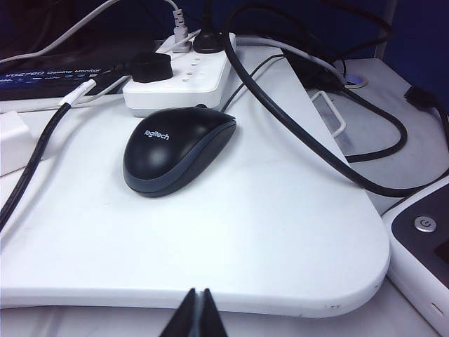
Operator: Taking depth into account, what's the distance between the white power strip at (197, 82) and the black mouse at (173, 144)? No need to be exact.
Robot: 4 inches
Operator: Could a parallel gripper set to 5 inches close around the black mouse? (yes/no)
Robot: Yes
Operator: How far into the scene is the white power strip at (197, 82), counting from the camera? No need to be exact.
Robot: 12 inches
